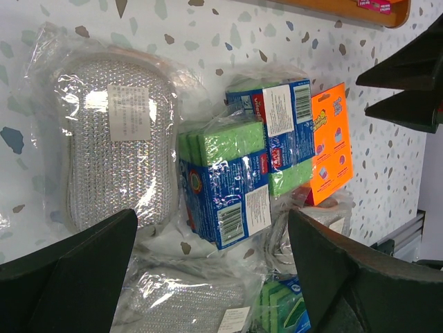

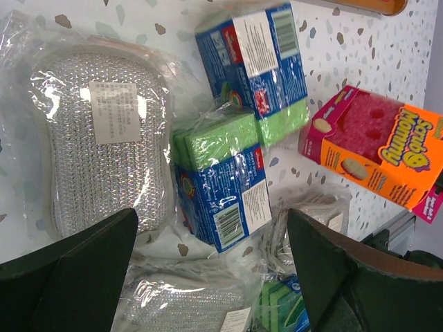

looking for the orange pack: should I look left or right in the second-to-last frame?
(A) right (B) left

(A) right

